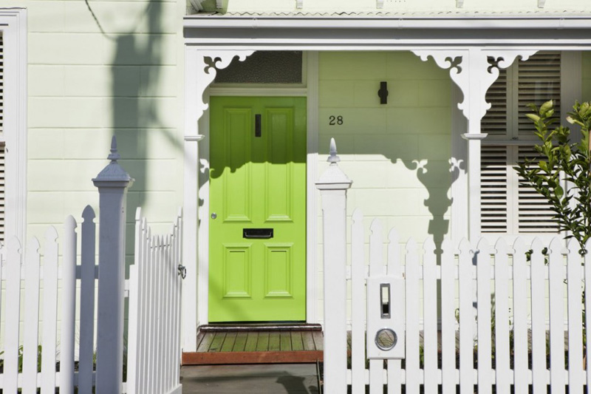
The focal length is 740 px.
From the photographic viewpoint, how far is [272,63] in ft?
24.4

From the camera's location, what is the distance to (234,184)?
7395 mm

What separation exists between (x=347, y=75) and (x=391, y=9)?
36.1 inches

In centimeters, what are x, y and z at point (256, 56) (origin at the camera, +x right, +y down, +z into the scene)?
(-39, -141, 745)

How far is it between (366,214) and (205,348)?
2098 millimetres

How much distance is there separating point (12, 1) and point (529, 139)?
16.5ft

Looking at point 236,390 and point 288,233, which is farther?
point 288,233

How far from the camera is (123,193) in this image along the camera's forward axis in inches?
172

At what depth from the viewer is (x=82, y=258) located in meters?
4.34

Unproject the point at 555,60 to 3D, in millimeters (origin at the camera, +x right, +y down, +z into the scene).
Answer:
(2606, -1371, 7438)

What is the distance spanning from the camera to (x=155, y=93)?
6551mm

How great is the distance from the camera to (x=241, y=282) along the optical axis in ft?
24.3

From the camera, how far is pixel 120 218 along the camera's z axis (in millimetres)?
4379

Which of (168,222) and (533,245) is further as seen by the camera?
(168,222)

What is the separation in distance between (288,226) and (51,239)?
135 inches

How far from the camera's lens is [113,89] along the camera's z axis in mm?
6562

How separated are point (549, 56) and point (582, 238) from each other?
2.64 meters

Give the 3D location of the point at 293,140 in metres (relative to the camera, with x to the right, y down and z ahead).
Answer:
(-0.02, -0.56, 7.40)

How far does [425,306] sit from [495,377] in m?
0.58

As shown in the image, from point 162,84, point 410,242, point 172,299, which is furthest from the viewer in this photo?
point 162,84

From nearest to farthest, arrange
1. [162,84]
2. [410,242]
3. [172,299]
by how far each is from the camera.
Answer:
[410,242] → [172,299] → [162,84]

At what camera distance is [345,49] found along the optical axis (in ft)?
21.5
